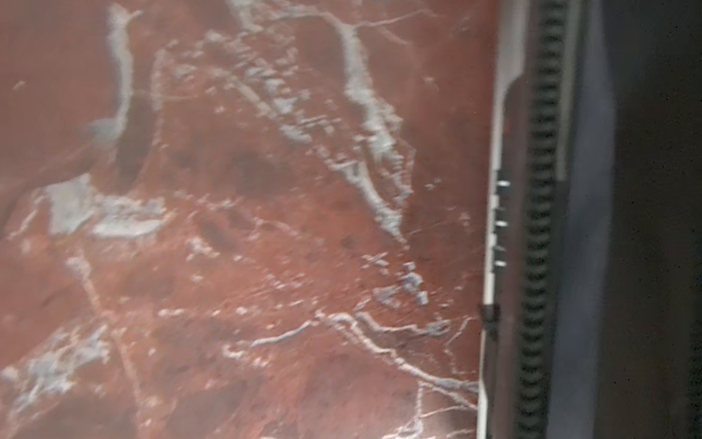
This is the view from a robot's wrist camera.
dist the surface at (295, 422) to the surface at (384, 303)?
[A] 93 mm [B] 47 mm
B
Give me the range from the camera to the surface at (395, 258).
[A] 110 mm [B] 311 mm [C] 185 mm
C
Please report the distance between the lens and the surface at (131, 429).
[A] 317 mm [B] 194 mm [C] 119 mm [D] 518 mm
B
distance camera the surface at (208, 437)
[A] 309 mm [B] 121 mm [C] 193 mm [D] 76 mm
C
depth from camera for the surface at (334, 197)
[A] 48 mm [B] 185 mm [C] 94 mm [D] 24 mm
B
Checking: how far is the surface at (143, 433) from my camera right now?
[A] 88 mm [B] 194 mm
B
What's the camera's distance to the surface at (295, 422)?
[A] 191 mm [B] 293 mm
A
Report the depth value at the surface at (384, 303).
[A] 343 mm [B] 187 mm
B
